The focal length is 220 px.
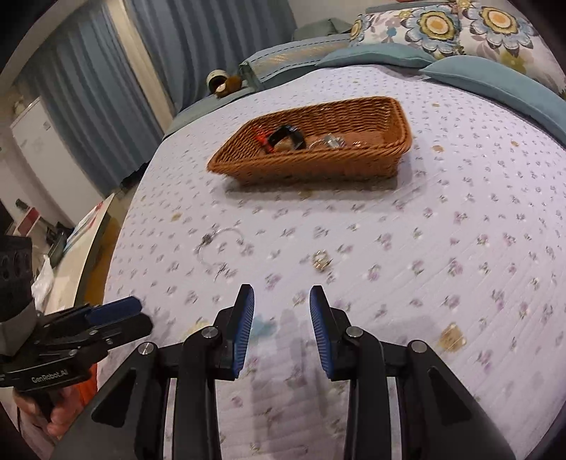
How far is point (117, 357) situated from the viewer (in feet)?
0.58

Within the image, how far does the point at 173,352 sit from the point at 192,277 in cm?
17.5

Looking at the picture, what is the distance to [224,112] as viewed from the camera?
81.9 cm

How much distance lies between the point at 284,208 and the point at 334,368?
8.73 inches

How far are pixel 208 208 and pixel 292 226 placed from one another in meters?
0.15

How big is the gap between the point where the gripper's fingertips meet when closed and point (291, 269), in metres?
0.08

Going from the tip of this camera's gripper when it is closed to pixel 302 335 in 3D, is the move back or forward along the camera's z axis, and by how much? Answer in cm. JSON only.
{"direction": "forward", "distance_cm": 2.6}

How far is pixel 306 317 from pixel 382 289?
66 mm

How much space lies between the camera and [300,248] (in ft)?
0.72

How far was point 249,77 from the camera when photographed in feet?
3.97

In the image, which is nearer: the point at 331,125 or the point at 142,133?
the point at 331,125

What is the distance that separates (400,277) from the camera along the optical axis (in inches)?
6.28

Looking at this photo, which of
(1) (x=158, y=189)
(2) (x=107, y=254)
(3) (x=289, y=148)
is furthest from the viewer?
(2) (x=107, y=254)

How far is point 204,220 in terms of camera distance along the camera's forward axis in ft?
0.98

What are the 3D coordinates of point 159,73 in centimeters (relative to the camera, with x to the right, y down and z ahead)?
(-122.5, -162.5, 145.0)

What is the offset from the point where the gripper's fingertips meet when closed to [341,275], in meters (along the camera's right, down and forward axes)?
(0.051, -0.002, 0.054)

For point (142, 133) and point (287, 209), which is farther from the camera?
point (142, 133)

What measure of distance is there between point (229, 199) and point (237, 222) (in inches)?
2.36

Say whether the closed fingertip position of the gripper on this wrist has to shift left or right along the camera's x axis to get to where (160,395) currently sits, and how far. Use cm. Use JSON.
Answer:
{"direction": "left", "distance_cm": 4.3}

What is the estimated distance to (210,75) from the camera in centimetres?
162.7

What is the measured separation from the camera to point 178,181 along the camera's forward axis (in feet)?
1.45

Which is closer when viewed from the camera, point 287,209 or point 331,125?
point 287,209

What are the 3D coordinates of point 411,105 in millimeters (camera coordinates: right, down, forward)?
(318, -322, 395)

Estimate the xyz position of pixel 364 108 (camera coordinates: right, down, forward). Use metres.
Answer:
(0.140, -0.214, 0.303)

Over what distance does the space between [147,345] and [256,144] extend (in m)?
0.40

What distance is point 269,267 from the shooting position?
0.21 metres

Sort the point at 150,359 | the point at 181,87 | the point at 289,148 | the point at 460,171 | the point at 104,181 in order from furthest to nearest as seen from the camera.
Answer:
1. the point at 104,181
2. the point at 181,87
3. the point at 289,148
4. the point at 460,171
5. the point at 150,359
